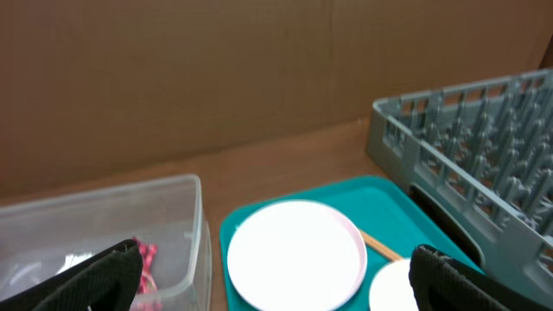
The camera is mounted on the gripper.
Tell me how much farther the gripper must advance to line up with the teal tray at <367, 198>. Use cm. Approximately 32.8 cm
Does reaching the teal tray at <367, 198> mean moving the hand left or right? Right
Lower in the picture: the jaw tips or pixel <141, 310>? Pixel <141, 310>
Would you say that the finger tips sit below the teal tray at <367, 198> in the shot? Yes
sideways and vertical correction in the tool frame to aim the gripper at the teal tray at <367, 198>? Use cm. Right by 15.4 cm / down by 20.3 cm
